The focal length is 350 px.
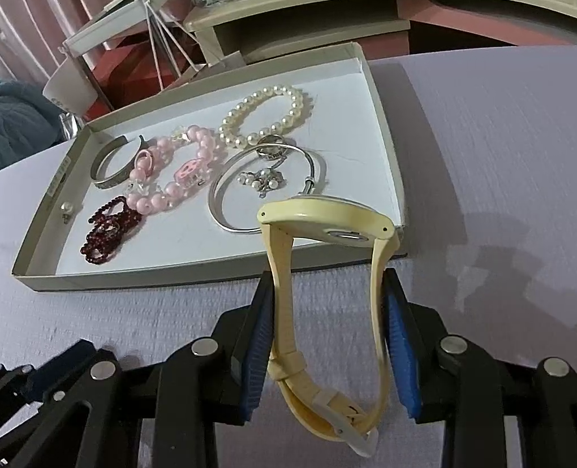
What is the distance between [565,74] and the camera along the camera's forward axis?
203mm

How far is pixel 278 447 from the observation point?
136 mm

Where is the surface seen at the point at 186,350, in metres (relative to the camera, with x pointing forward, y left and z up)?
(0.082, 0.026, -0.029)

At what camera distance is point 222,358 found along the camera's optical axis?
81 mm

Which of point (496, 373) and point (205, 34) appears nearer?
point (496, 373)

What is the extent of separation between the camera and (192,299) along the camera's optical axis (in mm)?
193

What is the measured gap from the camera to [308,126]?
245 millimetres

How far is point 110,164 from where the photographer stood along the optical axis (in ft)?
1.002

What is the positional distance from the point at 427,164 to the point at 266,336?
15.0cm

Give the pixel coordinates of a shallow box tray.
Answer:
(48, 272)

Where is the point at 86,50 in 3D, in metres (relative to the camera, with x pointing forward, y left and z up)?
(0.514, 0.397, 0.329)

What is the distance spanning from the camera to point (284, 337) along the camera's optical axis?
11.4cm

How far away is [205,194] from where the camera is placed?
0.776ft

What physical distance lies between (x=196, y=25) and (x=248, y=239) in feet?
1.632

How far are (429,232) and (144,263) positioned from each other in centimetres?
17.7

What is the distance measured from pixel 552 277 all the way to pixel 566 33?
1.591 feet

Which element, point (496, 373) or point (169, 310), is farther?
point (169, 310)

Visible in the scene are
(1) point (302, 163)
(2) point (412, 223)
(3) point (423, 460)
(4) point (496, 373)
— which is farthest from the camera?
(1) point (302, 163)

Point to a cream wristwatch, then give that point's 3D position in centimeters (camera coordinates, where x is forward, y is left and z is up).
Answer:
(331, 323), at (16.2, -2.0, -4.3)
